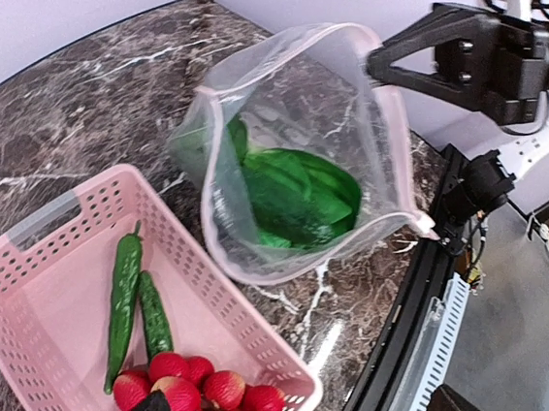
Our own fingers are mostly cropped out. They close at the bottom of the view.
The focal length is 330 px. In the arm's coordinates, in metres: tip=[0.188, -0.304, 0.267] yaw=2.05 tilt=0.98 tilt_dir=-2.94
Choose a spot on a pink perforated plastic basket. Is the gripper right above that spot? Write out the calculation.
Pink perforated plastic basket: pixel (50, 285)
Spot straight below the gripper: (213, 402)
Offset right in the image: about -0.185 m
Offset up in the image: about 0.096 m
Image right, in the arm's axes = (cos(yaw), sin(yaw)) = (cos(2.05), sin(2.05)) = (-0.461, 0.887)
Image up, in the arm's axes = (-sin(yaw), cos(yaw)) = (-0.887, -0.461)
Move = offset right * image right + offset up * image up = -0.185 * (-0.461, 0.887) + 0.096 * (-0.887, -0.461) = (0.000, -0.208) m
Goal = tip + move = (0.188, -0.304) + (0.000, -0.208) = (0.188, -0.512) m
Distance to move = sqrt(0.000^2 + (-0.208)^2) = 0.208 m
Lined up (within 0.02 m)? 0.208 >= 0.02, so no
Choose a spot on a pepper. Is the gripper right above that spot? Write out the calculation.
Pepper: pixel (128, 261)
Spot straight below the gripper: (213, 402)
Offset right in the image: about -0.095 m
Offset up in the image: about 0.128 m
Image right, in the arm's axes = (cos(yaw), sin(yaw)) = (cos(2.05), sin(2.05)) = (-0.461, 0.887)
Image up, in the arm's axes = (-sin(yaw), cos(yaw)) = (-0.887, -0.461)
Move = offset right * image right + offset up * image up = -0.095 * (-0.461, 0.887) + 0.128 * (-0.887, -0.461) = (-0.070, -0.143) m
Goal = tip + move = (0.188, -0.304) + (-0.070, -0.143) = (0.118, -0.447) m
Distance to move = sqrt((-0.070)^2 + (-0.143)^2) = 0.159 m
Lined up (within 0.02 m)? 0.159 >= 0.02, so no
